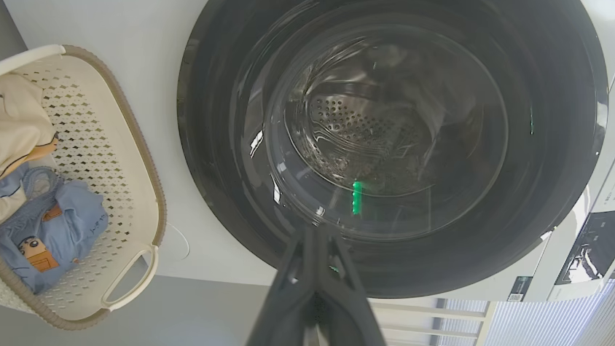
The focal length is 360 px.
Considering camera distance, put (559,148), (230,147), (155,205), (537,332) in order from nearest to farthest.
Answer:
(559,148), (230,147), (155,205), (537,332)

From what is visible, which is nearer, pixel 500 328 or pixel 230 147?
pixel 230 147

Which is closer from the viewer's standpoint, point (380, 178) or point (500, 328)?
point (380, 178)

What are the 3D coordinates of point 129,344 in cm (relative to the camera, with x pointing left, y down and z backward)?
(32.4, 31.4, -66.2)

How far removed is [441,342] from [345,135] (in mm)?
1737

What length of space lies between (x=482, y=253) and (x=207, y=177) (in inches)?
14.61

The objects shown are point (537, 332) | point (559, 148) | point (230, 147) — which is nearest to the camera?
point (559, 148)

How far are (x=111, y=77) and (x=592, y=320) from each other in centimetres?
219.3

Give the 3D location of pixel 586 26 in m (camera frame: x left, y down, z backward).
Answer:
(-0.248, -0.130, -0.298)

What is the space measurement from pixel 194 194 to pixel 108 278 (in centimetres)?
15.4

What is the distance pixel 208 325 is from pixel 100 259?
56.5 centimetres

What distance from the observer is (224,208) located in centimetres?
49.7

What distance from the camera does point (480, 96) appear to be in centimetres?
39.1

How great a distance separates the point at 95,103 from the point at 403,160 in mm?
403

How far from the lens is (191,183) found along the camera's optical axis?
0.527 meters

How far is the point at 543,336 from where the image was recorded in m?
1.773

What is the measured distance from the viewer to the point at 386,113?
1.481ft

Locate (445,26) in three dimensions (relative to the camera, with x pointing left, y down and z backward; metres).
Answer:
(-0.137, -0.145, -0.346)

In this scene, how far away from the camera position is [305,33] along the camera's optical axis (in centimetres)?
37.2

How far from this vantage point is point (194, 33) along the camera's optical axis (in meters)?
0.367

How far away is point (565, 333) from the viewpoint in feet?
5.694

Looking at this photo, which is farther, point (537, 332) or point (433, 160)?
point (537, 332)

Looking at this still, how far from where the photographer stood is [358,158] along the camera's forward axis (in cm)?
50.1
